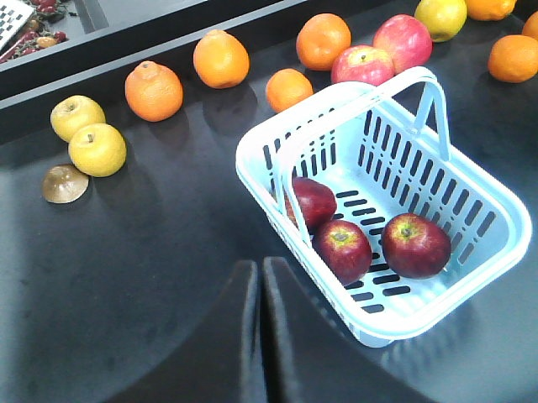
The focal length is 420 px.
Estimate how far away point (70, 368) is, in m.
0.499
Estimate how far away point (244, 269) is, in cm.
11.0
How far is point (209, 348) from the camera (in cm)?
7.5
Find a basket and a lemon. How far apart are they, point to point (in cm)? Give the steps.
Basket: pixel (387, 165), depth: about 52.6 cm
Lemon: pixel (443, 17), depth: about 69.0 cm
Difference across the image: about 28.6 cm
Depth difference = 69.0 - 52.6 = 16.4 cm
Distance = sqrt(difference across the image^2 + depth difference^2) = sqrt(28.6^2 + 16.4^2) = 33.0 cm
